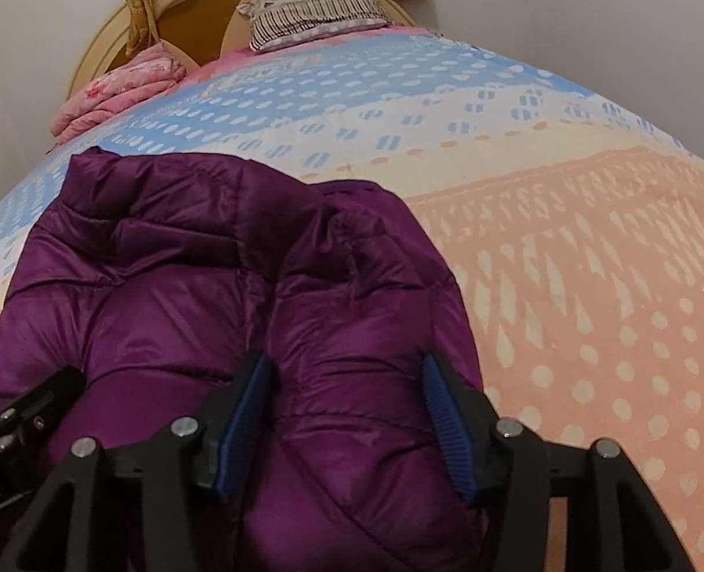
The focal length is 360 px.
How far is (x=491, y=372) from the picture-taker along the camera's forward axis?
137 mm

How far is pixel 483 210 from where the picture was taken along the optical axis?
0.711ft

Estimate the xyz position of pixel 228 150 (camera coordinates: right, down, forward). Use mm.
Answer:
(-143, -156, 377)

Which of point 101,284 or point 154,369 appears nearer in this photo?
point 154,369

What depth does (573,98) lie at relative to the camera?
36.5 cm

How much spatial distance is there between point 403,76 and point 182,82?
39.51 inches

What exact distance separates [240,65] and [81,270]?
3.749ft

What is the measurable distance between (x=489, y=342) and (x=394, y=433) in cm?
7.4

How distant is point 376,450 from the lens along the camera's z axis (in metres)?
0.09

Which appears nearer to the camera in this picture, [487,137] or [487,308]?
[487,308]

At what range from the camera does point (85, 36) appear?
1074 millimetres

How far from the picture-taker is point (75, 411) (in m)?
0.10

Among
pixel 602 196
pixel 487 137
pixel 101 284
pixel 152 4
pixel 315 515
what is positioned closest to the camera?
pixel 315 515

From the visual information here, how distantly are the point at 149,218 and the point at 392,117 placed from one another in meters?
0.30

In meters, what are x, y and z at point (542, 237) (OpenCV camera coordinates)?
(0.112, -0.027, 0.188)

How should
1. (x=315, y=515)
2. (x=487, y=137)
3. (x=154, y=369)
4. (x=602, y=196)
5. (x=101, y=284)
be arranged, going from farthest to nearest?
(x=487, y=137) > (x=602, y=196) > (x=101, y=284) > (x=154, y=369) > (x=315, y=515)

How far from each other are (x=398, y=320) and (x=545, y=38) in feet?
5.96

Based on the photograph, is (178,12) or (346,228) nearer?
(346,228)

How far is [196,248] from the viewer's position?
0.450 ft

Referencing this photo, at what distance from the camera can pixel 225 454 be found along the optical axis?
69 mm

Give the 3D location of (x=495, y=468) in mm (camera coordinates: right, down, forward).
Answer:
(31, 39, 65)

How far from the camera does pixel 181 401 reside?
10.3cm

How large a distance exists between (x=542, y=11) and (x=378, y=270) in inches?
70.60
